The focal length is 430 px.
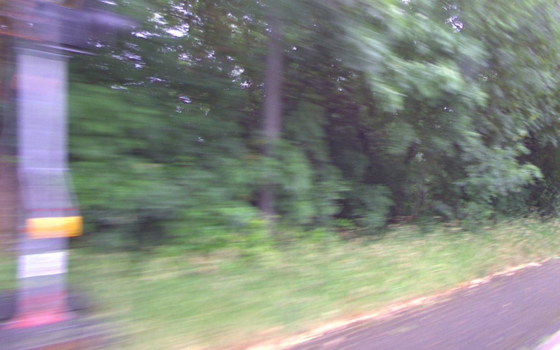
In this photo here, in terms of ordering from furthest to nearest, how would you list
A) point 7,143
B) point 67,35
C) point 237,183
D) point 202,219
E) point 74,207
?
point 237,183 → point 202,219 → point 74,207 → point 7,143 → point 67,35

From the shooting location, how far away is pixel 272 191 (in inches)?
250

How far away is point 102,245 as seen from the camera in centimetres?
482

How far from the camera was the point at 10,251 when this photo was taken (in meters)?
4.11

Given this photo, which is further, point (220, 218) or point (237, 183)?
point (237, 183)

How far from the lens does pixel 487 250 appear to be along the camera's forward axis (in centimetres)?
678

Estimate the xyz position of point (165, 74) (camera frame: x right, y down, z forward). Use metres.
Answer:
(-1.49, -1.26, 5.64)

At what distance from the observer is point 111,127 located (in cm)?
453

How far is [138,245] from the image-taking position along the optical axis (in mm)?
4841

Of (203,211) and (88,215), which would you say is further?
(203,211)

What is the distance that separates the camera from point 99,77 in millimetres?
5253

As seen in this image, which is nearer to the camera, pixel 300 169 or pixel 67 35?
pixel 67 35

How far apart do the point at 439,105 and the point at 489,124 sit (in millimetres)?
2035

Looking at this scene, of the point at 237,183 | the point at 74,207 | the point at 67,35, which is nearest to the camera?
the point at 67,35

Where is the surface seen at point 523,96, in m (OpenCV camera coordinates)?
(5.23, -1.63, 9.07)

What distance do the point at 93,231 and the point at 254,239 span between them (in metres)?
1.95

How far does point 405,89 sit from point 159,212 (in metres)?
4.20

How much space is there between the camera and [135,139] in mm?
4766

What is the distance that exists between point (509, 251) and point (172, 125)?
222 inches

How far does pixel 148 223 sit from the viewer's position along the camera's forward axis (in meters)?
5.15

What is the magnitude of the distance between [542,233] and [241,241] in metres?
6.54

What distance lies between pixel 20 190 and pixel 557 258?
8726mm

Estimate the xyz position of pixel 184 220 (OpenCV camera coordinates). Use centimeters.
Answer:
(-110, 50, 493)
